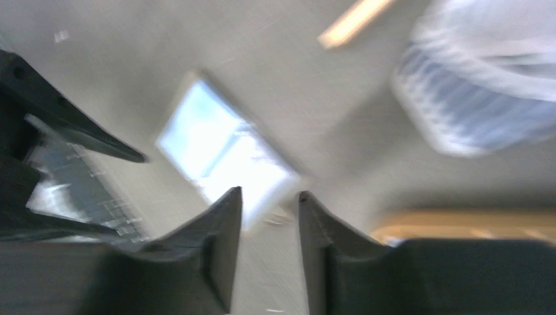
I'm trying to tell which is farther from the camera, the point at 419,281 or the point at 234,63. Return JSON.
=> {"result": "point at 234,63"}
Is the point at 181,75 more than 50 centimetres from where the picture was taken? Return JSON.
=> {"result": false}
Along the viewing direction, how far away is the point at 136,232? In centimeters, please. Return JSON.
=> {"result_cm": 39.1}
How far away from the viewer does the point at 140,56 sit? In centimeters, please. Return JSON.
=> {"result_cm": 31.3}
